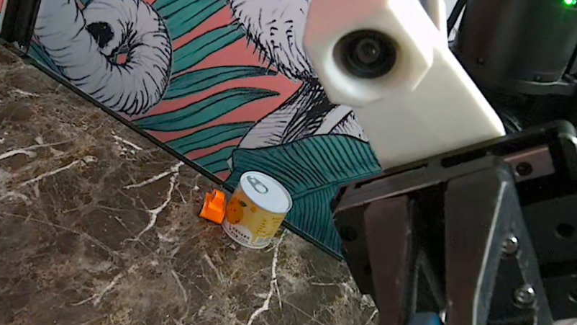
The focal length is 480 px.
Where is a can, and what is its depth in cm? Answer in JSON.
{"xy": [260, 203], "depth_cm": 61.3}
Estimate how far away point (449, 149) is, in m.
0.199
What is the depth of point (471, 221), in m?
0.160
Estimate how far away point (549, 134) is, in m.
0.180
